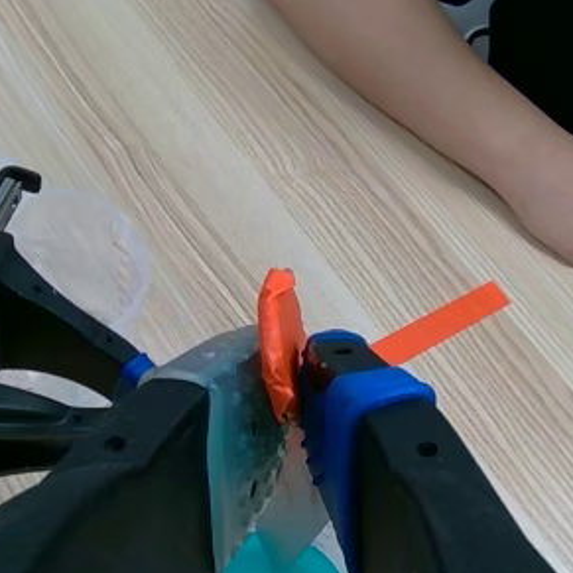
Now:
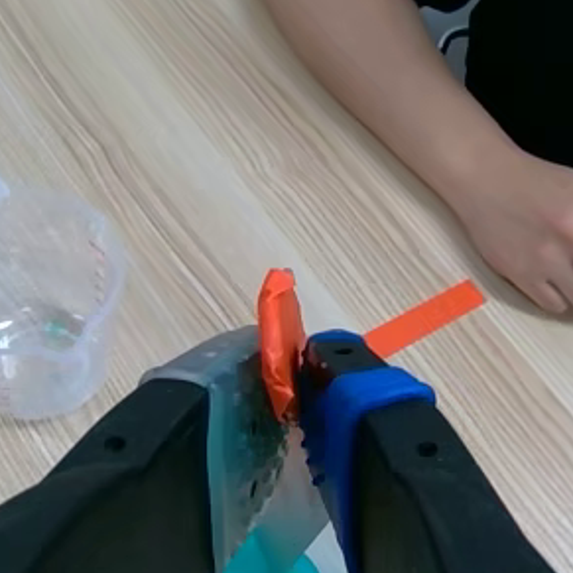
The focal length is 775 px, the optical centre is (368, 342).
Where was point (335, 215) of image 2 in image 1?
[358, 216]
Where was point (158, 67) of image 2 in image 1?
[181, 67]
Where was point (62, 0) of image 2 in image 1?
[85, 1]
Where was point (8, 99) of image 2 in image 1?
[32, 99]
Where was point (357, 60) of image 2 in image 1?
[380, 59]
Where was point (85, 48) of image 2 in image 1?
[109, 48]
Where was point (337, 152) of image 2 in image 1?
[360, 152]
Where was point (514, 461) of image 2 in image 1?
[538, 465]
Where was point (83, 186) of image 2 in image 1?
[106, 185]
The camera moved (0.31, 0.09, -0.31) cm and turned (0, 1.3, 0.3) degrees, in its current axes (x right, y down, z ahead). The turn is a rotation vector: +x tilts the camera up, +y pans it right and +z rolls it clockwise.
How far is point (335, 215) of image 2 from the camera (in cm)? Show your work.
In image 1: (358, 216)
Lens distortion: small
With the camera's turn undone = (358, 216) rotated by (0, -1.3, -0.3) degrees = (340, 216)
Disparity in x = 340 − 335 = 5 px, too small to triangulate
Depth by eye ≈ 51.1 cm
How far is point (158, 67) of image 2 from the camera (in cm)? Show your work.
In image 1: (181, 67)
Lens distortion: small
With the camera's turn undone = (181, 67) rotated by (0, -1.3, -0.3) degrees = (161, 66)
Disparity in x = 161 − 158 = 3 px, too small to triangulate
Depth by eye ≈ 54.6 cm
